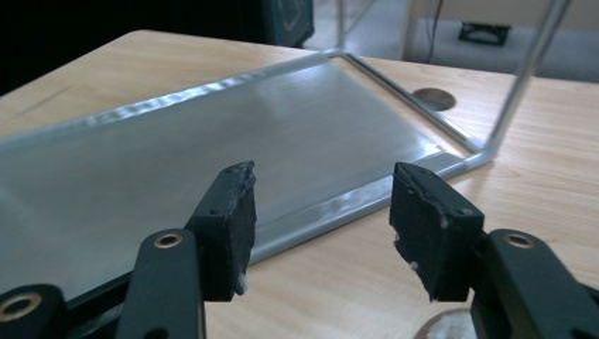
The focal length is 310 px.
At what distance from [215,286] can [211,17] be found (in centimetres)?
147.5

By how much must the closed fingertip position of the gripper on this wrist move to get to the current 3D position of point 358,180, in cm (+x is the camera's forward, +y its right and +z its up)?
(15.9, 4.3, -0.3)

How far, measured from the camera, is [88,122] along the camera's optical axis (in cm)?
36.8

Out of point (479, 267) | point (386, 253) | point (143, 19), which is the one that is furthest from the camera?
point (143, 19)

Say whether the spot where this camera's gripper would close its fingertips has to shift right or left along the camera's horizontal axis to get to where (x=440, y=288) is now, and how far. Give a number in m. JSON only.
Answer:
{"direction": "right", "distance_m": 0.026}

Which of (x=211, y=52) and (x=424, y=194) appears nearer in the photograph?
(x=424, y=194)

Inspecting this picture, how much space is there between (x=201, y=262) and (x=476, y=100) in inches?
14.49

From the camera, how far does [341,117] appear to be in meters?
0.339

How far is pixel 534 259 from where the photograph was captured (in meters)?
0.061

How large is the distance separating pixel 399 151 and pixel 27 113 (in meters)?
0.459

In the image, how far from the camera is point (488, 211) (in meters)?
0.238

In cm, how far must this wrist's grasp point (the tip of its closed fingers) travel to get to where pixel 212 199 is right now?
4.7

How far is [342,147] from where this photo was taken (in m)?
0.303

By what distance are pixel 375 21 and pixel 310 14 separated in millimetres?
614

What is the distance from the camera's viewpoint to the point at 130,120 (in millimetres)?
365

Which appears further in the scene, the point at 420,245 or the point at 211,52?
the point at 211,52

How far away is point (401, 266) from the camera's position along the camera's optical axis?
0.212 m

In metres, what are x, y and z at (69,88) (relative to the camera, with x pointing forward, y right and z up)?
(0.432, -0.324, 0.115)

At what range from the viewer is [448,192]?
0.081m

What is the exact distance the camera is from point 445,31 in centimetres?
206.6

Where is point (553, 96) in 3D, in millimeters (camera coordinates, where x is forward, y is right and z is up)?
(340, 284, 81)

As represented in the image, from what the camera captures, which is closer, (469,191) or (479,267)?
(479,267)

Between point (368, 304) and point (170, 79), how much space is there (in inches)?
15.32

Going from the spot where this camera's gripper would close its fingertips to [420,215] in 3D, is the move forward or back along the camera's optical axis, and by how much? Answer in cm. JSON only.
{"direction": "back", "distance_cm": 2.9}

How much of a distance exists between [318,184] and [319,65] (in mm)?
225

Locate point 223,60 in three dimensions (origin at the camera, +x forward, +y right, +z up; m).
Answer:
(0.463, -0.113, 0.165)

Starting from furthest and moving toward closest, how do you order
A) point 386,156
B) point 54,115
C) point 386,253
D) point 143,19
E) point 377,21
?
point 377,21
point 143,19
point 54,115
point 386,156
point 386,253
